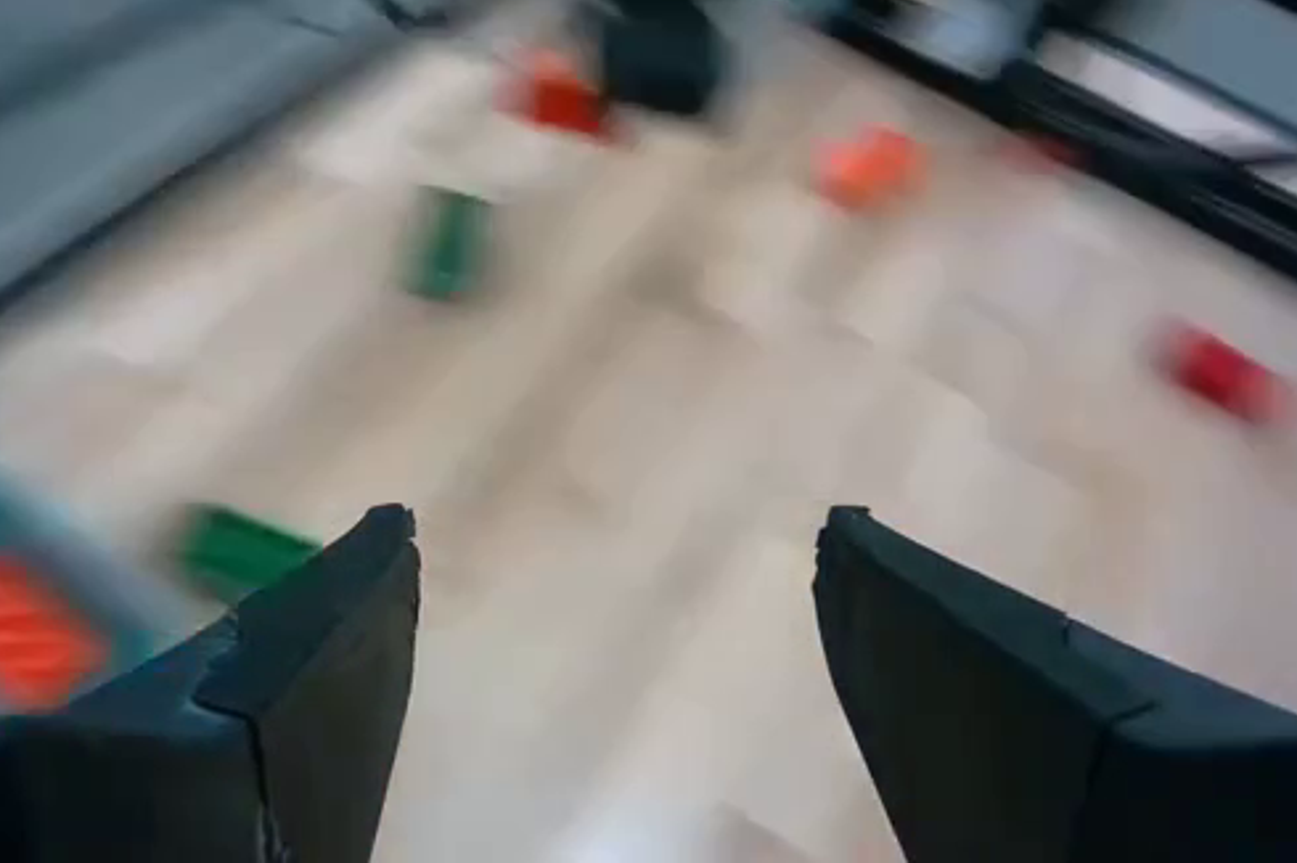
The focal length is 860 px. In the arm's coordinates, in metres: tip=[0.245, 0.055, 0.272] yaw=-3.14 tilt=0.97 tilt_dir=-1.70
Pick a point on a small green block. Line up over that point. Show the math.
Small green block: pixel (244, 554)
Going straight down, the gripper lands at: (440, 847)
Offset right in the image ~ -0.092 m
Offset up in the image ~ 0.105 m
Image right, in the arm's axes = (cos(yaw), sin(yaw)) = (cos(-3.14), sin(-3.14)) = (-1.000, -0.002)
Image up, in the arm's axes = (-sin(yaw), cos(yaw)) = (0.002, -1.000)
Move = offset right * image right + offset up * image up = -0.092 * (-1.000, -0.002) + 0.105 * (0.002, -1.000) = (0.092, -0.105) m
Target = tip + move = (0.245, 0.055) + (0.092, -0.105) = (0.337, -0.050) m
Distance to move = sqrt(0.092**2 + (-0.105)**2) = 0.140 m
Lined up to begin with (within 0.02 m)? 0.140 >= 0.02, so no
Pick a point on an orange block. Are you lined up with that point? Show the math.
Orange block: pixel (9, 628)
Going straight down, the gripper lands at: (440, 847)
Offset right in the image ~ -0.174 m
Offset up in the image ~ 0.068 m
Image right, in the arm's axes = (cos(yaw), sin(yaw)) = (cos(-3.14), sin(-3.14)) = (-1.000, -0.002)
Image up, in the arm's axes = (-sin(yaw), cos(yaw)) = (0.002, -1.000)
Move = offset right * image right + offset up * image up = -0.174 * (-1.000, -0.002) + 0.068 * (0.002, -1.000) = (0.174, -0.068) m
Target = tip + move = (0.245, 0.055) + (0.174, -0.068) = (0.419, -0.013) m
Distance to move = sqrt(0.174**2 + (-0.068)**2) = 0.187 m
Lined up (within 0.02 m)? 0.187 >= 0.02, so no
